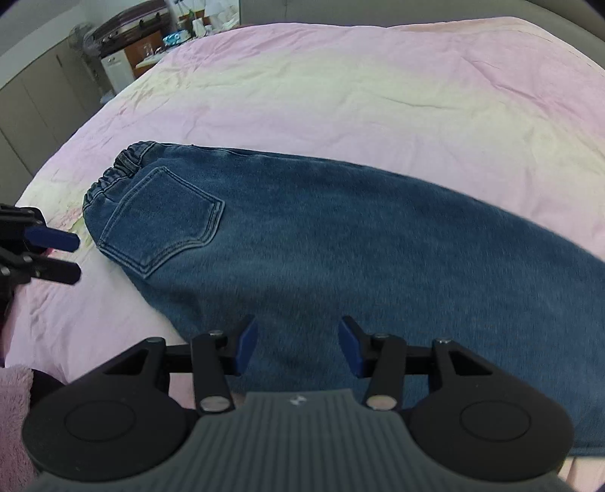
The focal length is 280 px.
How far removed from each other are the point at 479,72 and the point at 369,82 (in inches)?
10.27

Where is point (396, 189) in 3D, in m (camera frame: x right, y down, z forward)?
(0.095, -0.065, 0.269)

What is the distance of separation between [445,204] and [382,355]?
0.735ft

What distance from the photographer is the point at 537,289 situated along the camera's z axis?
0.625 feet

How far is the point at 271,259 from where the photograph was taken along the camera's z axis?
0.25 metres

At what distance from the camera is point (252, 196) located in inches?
11.65

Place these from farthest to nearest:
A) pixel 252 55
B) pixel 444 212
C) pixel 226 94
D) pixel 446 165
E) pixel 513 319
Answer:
pixel 252 55 > pixel 226 94 > pixel 446 165 > pixel 444 212 > pixel 513 319

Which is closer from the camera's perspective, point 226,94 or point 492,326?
point 492,326

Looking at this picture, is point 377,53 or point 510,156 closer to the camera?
point 510,156

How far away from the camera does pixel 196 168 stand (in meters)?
0.33

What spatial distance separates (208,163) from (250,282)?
0.19 meters

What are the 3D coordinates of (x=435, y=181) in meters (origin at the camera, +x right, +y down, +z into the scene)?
(0.145, -0.079, 0.275)

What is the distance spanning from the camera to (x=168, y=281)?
23.7cm

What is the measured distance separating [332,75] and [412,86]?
0.15 metres

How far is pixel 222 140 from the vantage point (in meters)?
0.38

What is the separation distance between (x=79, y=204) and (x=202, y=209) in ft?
0.89

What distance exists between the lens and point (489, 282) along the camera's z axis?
20.7 centimetres

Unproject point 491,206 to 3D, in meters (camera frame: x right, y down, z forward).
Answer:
(0.197, -0.049, 0.243)

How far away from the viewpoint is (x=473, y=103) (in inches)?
13.93

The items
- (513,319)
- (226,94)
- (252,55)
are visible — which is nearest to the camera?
(513,319)

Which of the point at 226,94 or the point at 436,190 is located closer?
the point at 436,190

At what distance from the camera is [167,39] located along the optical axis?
1141mm

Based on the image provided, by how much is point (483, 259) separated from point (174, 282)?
282mm
